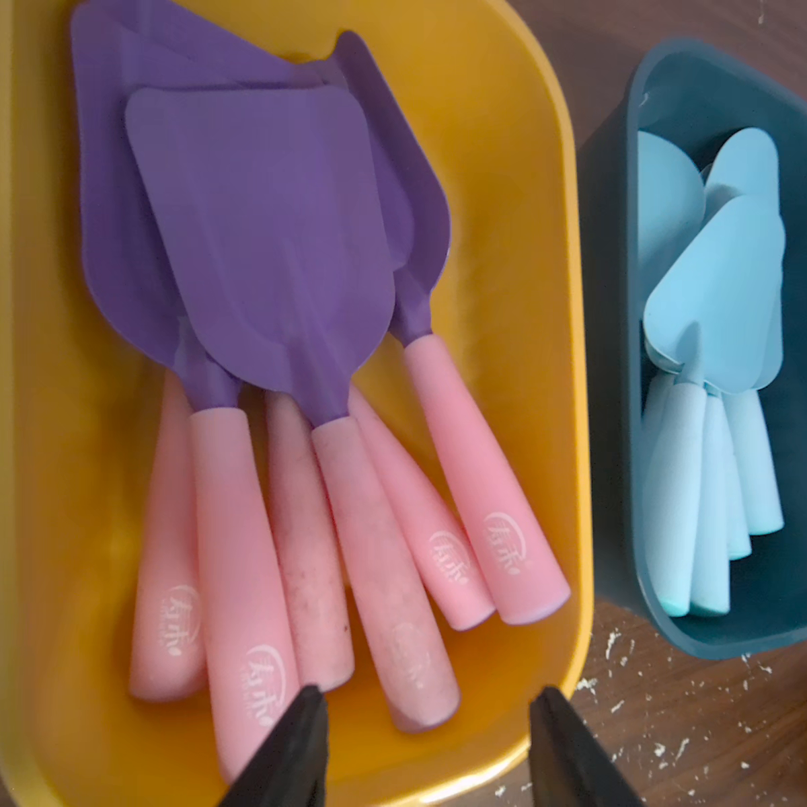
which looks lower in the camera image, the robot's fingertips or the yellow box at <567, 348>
The robot's fingertips.
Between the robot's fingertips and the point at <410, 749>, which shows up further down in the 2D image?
The point at <410, 749>.
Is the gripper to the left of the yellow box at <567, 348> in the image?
Yes.
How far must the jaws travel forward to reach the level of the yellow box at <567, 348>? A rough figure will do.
About 4 inches.
